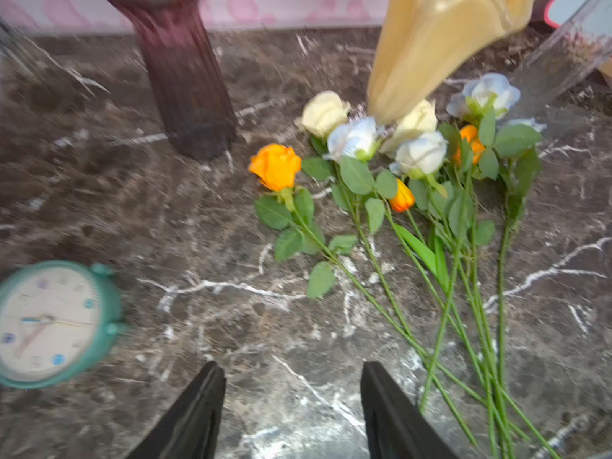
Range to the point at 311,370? 32.8 centimetres
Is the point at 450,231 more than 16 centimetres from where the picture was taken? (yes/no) yes
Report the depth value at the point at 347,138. 35.5 centimetres
